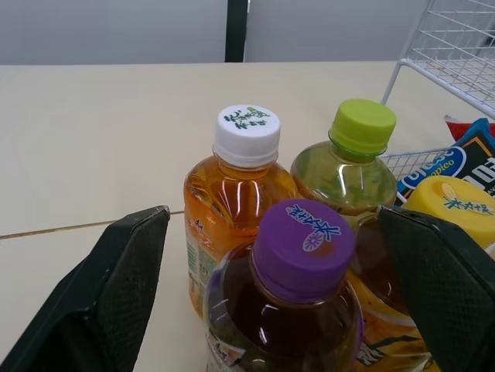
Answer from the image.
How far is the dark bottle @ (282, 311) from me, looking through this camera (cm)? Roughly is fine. 9 cm
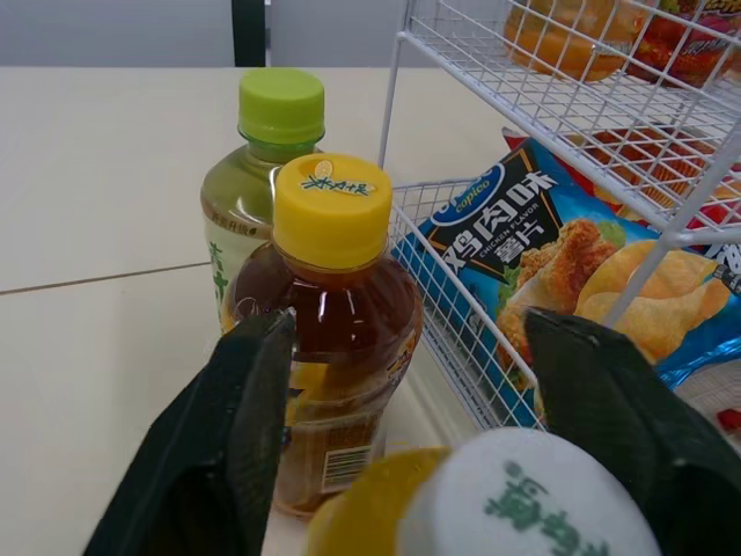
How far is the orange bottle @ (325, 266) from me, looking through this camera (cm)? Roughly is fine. 11 cm
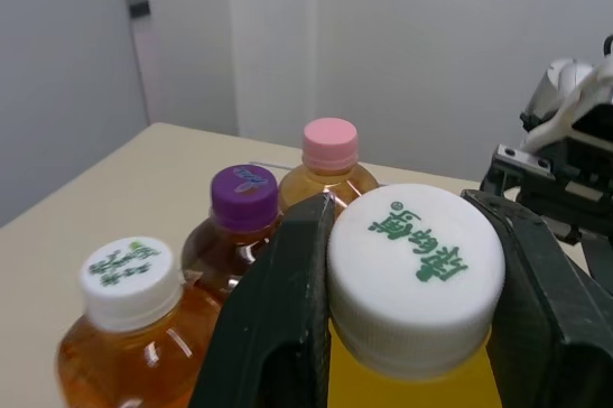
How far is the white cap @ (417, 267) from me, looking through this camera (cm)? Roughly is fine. 7 cm
